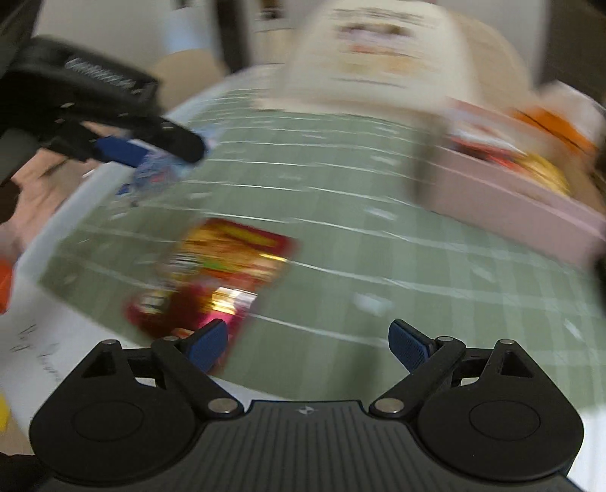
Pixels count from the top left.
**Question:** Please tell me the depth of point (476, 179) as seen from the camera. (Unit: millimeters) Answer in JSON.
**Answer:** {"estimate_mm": 203}

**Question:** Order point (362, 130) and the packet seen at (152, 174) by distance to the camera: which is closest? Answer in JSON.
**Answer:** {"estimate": "packet seen at (152, 174)"}

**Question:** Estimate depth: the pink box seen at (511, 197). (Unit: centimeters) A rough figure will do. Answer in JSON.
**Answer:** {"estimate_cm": 19}

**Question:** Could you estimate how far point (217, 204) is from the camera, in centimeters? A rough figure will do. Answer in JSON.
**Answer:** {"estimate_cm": 28}

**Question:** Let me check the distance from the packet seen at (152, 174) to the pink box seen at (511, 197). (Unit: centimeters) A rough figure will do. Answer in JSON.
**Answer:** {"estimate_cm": 28}

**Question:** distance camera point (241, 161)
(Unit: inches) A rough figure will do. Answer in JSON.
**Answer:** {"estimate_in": 13}

